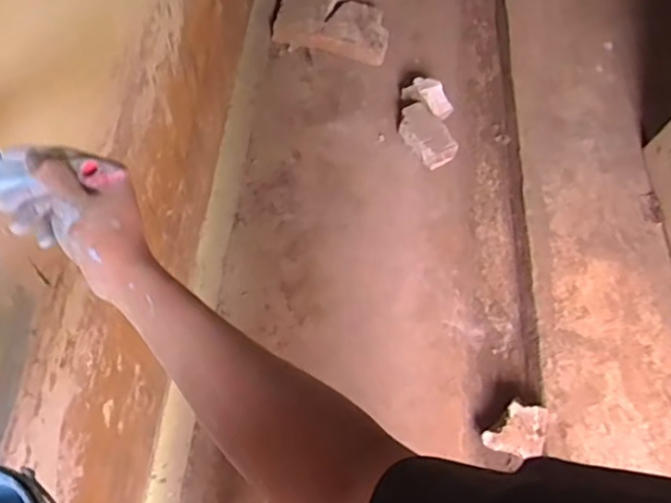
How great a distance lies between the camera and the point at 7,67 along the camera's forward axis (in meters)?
0.645

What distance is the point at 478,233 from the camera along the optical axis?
1.829m

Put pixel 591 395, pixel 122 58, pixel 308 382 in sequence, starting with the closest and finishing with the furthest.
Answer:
pixel 308 382, pixel 122 58, pixel 591 395

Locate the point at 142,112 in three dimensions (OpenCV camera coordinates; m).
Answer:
(-0.342, -0.246, 1.080)

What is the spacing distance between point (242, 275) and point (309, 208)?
0.292 meters

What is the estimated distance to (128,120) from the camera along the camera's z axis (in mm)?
1017

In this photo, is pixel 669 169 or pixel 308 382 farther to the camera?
pixel 669 169

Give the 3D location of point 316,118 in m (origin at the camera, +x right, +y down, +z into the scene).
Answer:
(-0.059, -0.420, 1.947)

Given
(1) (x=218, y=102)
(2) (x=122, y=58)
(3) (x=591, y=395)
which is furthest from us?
(1) (x=218, y=102)

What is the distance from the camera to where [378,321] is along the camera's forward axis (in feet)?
5.332

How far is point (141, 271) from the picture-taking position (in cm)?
47.0

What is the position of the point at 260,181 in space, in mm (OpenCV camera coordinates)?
(-219, -204, 1795)

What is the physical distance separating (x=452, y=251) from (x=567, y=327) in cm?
36.6

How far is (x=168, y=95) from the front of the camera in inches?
48.52

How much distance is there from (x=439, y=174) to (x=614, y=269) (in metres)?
0.560

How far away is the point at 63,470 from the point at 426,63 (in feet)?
5.610

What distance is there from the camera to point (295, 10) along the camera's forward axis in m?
2.093

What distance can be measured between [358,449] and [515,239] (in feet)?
4.748

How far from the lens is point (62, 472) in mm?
875

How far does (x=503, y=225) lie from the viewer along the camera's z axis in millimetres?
1830

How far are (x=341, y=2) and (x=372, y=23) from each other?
0.500 feet

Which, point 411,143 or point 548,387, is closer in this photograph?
point 548,387

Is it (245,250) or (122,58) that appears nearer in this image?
(122,58)
